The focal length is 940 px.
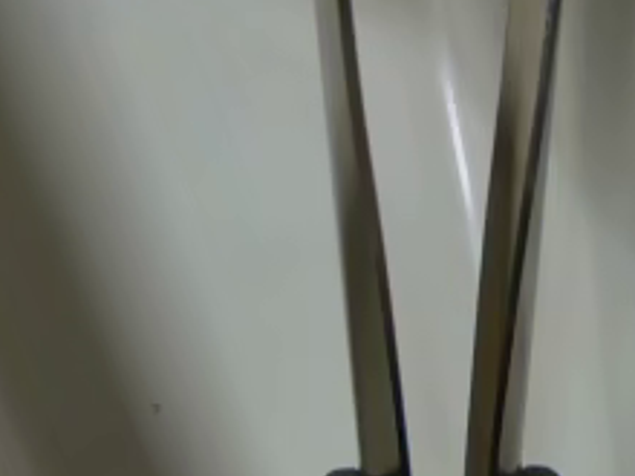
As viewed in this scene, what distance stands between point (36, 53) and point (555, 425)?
106 millimetres

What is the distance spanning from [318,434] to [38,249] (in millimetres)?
53

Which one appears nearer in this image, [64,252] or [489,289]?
[64,252]

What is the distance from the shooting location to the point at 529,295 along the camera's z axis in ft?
0.509

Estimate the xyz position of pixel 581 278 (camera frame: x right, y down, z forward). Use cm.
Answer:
(4.5, 0.7, 15.6)

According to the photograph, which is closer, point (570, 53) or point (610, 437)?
point (570, 53)

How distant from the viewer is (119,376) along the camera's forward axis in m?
0.140

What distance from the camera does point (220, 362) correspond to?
0.144m

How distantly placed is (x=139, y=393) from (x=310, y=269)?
0.030m

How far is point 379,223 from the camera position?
0.467 feet

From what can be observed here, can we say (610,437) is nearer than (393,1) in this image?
No

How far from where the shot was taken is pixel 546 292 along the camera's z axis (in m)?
0.155

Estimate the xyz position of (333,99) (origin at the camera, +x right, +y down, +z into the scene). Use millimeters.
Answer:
(3, -20, 133)

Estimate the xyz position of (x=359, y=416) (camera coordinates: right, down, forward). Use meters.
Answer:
(0.007, 0.029, 0.155)

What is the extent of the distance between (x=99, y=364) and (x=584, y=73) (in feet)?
0.276

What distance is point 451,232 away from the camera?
0.147m

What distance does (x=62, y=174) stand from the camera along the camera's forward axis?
12.7 centimetres

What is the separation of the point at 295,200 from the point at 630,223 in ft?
0.191

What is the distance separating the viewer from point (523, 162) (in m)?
0.145

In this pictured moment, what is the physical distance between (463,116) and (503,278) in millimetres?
29

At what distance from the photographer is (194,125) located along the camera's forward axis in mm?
129
